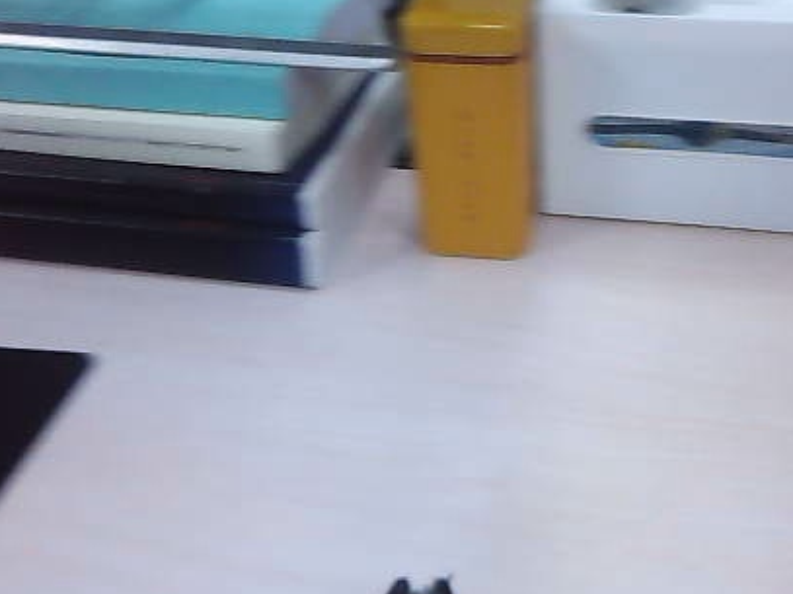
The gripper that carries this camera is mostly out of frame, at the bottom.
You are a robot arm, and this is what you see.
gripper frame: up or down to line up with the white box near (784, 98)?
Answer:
Down.
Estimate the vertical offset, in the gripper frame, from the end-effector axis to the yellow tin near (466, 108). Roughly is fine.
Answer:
Down by 9 cm.
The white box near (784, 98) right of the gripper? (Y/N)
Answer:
Y.
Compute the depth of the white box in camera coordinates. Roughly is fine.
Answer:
About 44 cm.
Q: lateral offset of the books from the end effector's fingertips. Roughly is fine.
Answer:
Left by 21 cm.
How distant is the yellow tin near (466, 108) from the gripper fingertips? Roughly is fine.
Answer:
About 35 cm.
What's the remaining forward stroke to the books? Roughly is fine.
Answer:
About 38 cm.
